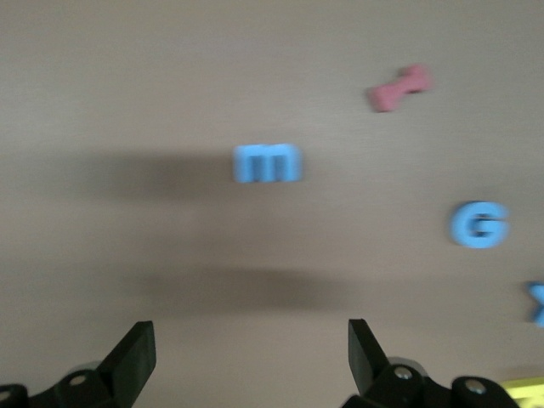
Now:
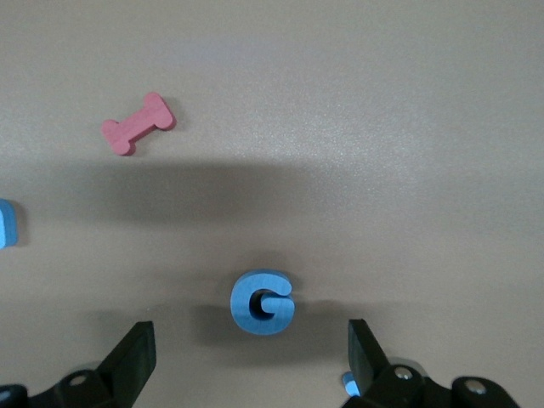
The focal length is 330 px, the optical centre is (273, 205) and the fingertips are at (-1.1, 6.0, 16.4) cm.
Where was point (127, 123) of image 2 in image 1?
[392, 87]
